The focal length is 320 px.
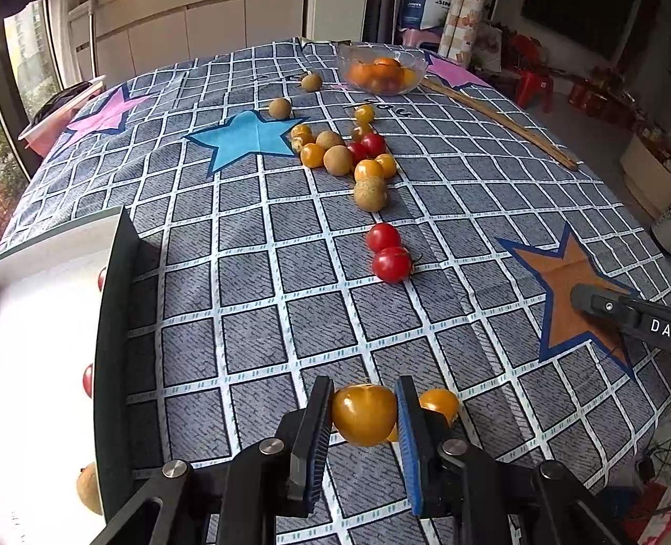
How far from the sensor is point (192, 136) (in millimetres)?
296

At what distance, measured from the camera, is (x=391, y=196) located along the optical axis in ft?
0.82

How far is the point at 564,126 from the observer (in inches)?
70.95

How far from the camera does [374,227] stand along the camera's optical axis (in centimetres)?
20.4

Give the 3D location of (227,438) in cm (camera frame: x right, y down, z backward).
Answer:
(-5.6, 8.1, -13.8)

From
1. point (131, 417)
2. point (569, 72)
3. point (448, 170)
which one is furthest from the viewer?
point (569, 72)

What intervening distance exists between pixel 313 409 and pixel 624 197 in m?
2.19

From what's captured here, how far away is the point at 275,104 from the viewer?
31.3 cm

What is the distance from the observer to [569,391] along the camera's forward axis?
15.1cm

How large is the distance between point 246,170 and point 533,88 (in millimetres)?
2397

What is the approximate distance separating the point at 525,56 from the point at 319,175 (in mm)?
2474

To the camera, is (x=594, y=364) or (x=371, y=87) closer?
(x=594, y=364)

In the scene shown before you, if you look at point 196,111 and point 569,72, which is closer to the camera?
point 196,111

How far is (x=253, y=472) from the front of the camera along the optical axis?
2.59 inches

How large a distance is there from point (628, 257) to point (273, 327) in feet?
1.13

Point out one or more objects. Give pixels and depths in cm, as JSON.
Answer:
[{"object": "tablecloth", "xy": [268, 281], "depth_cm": 19.7}]

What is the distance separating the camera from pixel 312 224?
8.96 inches

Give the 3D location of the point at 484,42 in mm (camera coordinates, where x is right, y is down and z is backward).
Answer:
(894, -1511, -1509)
